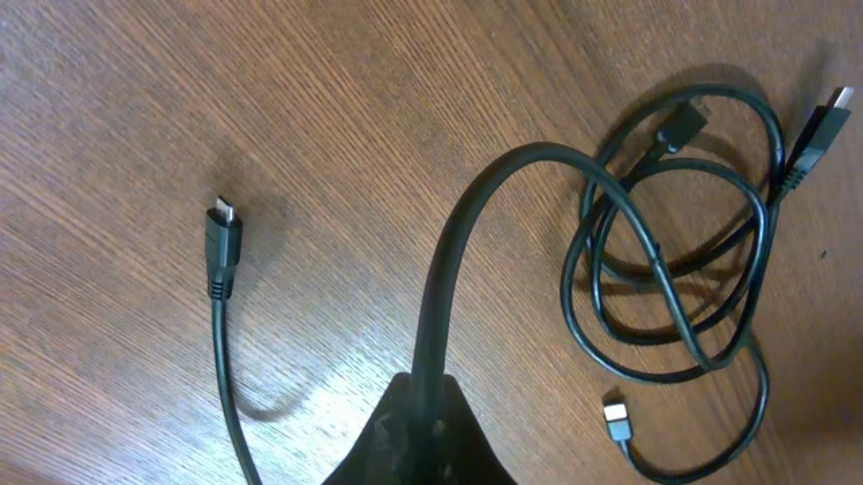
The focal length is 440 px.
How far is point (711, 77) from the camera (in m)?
0.211
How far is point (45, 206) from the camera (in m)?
0.162
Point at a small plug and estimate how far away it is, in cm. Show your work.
Location: (223, 220)
Endpoints: (221, 300), (225, 201)
Apparent size = sqrt((225 - 221)^2 + (300 - 201)^2) = 99 px
Real size ≈ 4.2 cm
Distance = focal length * real size / apparent size = 440 * 4.2 / 99 = 18.7 cm
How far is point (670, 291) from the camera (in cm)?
22.9
